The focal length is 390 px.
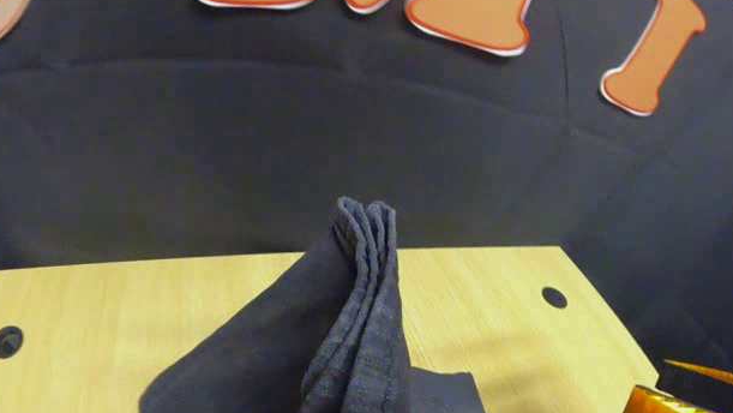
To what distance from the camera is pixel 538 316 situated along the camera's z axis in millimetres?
554

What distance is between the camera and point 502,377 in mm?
434

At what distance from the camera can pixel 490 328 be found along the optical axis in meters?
0.507

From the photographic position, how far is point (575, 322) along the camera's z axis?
56.3 centimetres

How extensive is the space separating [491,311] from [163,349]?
45.6 centimetres

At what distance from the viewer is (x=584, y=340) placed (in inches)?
20.86

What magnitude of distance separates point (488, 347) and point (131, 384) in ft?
1.486

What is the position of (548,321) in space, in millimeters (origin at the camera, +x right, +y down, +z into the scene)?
(301, 199, 550)

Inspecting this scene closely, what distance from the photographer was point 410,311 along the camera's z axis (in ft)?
1.646

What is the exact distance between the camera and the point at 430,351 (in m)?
0.449

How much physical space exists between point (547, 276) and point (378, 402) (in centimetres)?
64.3

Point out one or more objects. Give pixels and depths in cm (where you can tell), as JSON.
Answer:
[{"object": "table", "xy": [55, 412], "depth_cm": 23.8}, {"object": "jeans", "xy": [358, 328]}]

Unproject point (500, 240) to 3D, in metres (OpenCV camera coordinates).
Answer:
(0.238, 0.062, 0.650)

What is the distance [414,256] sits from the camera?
60.5 centimetres
